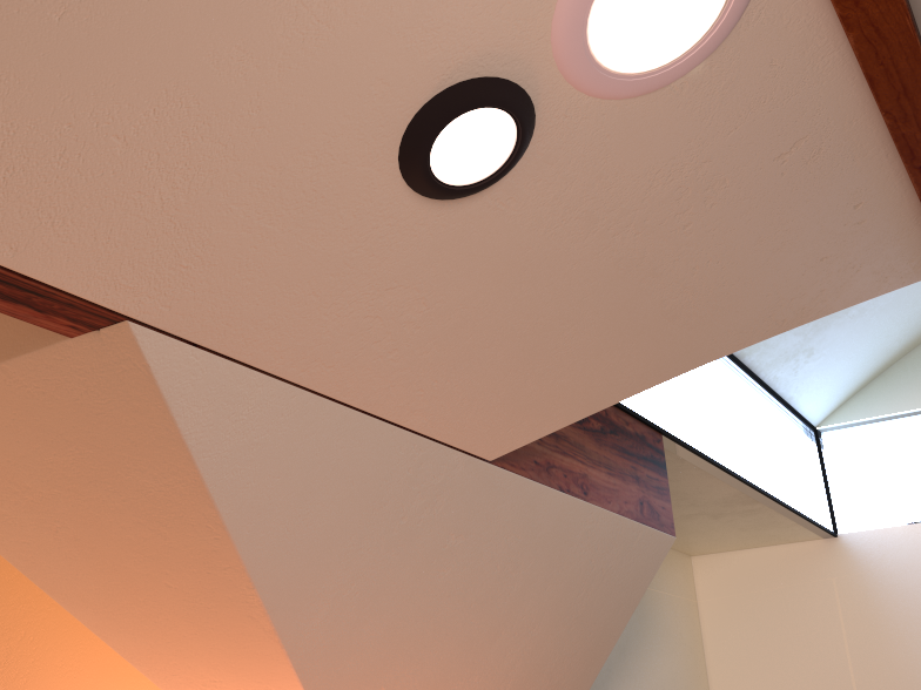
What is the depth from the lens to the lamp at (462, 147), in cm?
164.0
